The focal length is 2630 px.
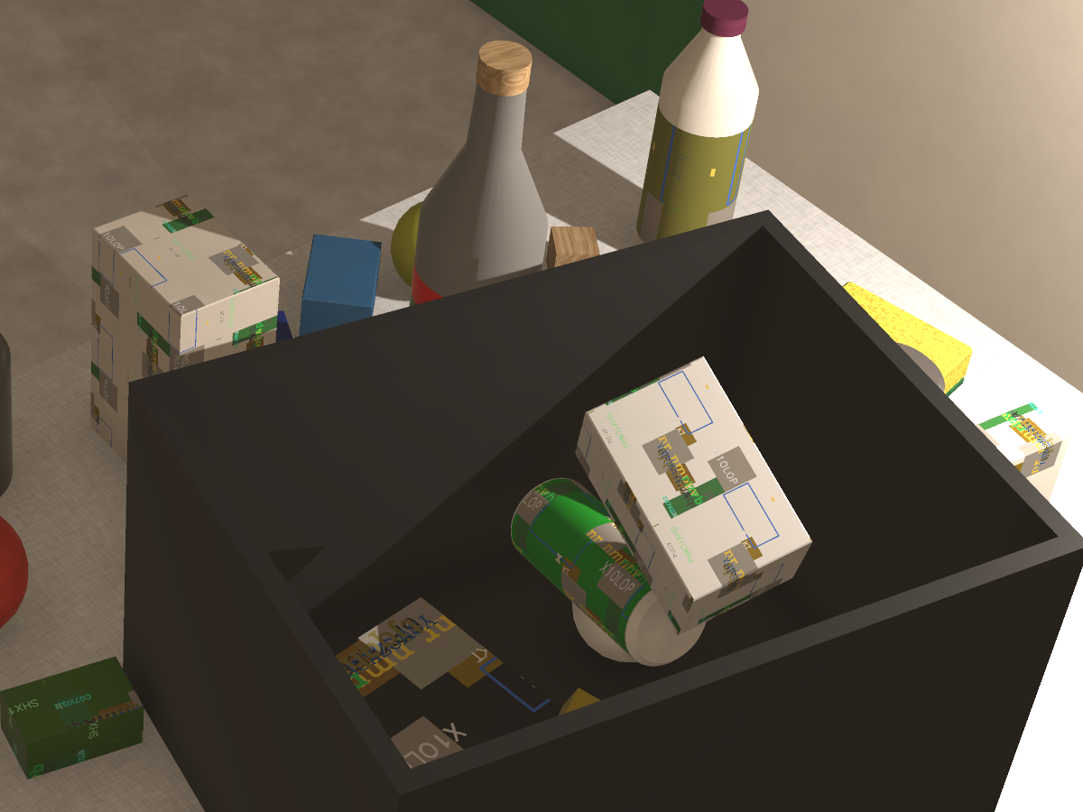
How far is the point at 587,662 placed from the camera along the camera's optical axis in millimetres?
1543

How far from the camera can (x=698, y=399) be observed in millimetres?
1383

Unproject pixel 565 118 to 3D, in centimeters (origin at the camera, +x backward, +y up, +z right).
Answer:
(-333.5, 36.4, 3.0)

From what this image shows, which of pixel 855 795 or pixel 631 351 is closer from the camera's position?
pixel 855 795

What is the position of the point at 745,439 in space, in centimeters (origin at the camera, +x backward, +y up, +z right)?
(-137.7, -1.8, 10.6)

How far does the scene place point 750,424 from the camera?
158.8 centimetres

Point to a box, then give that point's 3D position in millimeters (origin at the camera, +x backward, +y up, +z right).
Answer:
[71,717], at (-1428, -169, -255)

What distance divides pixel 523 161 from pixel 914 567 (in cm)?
32.2

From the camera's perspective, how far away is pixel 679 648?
1.44 metres

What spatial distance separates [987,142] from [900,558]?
19.97 inches

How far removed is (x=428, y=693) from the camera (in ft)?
4.80

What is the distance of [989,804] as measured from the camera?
1478 mm

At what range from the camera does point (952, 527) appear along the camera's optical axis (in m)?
1.43

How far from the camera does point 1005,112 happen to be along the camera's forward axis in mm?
1868

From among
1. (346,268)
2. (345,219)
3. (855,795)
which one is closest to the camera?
(855,795)

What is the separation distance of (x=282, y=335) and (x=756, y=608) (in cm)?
35.0

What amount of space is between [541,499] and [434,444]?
69 millimetres

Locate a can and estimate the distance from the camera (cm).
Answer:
(596,569), 144.3 cm

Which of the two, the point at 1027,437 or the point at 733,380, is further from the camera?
the point at 733,380
